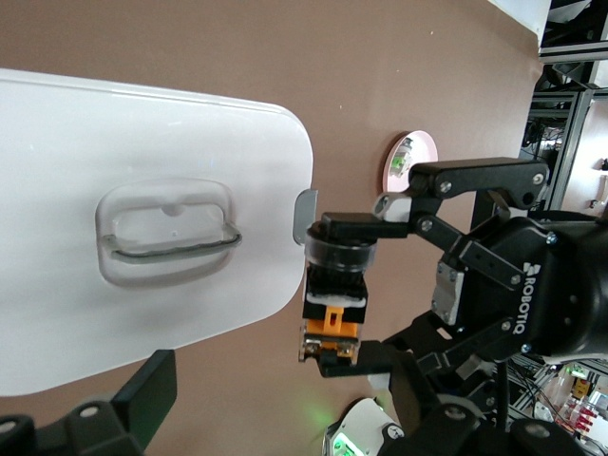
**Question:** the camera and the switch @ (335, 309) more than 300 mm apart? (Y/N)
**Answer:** N

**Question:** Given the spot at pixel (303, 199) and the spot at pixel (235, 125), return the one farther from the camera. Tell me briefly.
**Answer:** Probably the spot at pixel (303, 199).

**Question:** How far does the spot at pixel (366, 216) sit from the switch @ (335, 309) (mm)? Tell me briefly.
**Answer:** 45 mm or so.

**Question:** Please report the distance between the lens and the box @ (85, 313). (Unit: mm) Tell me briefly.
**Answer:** That's 295 mm.

